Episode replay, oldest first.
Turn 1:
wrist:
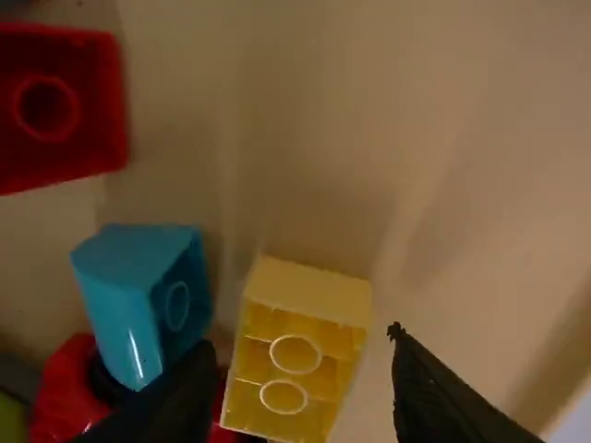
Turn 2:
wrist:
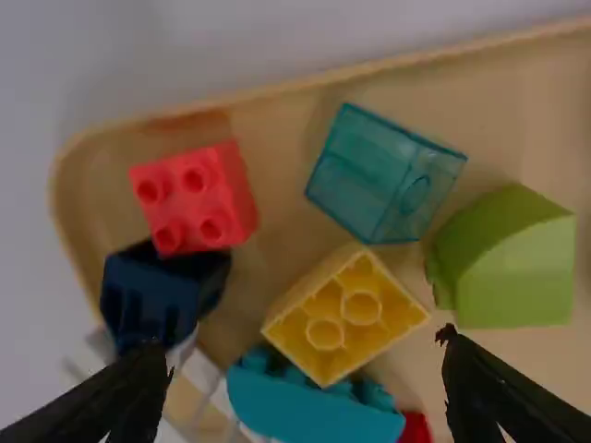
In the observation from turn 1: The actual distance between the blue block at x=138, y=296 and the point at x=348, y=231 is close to 5.6 cm.
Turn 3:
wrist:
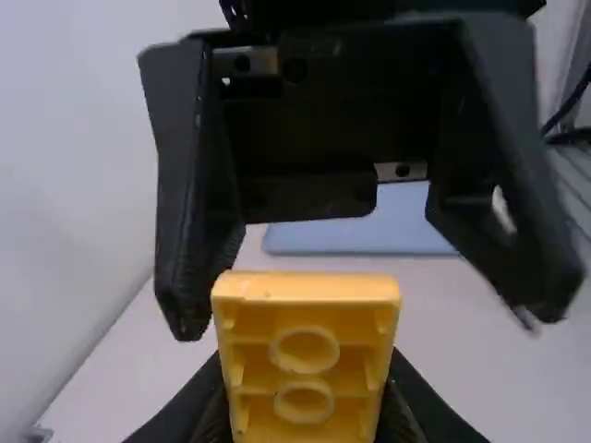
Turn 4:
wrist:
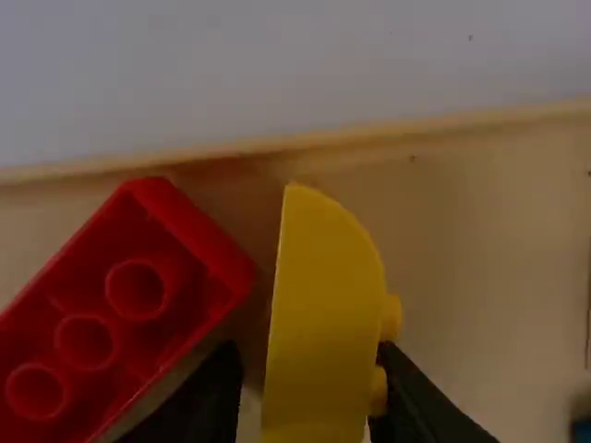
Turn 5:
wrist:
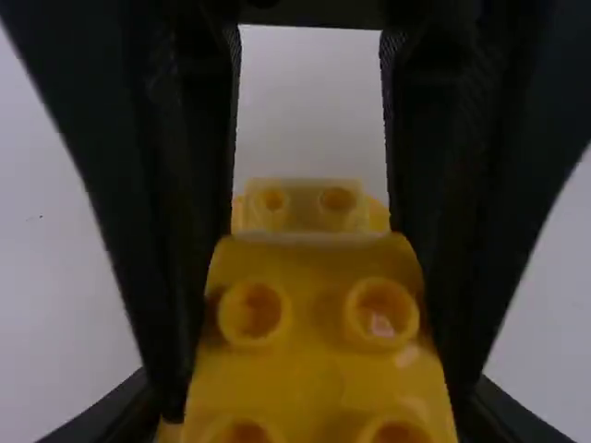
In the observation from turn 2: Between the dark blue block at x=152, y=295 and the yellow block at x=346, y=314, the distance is 6.5 cm.
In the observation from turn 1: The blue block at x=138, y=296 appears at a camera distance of 8.1 cm.
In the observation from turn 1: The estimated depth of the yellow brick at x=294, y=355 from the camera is 9.4 cm.
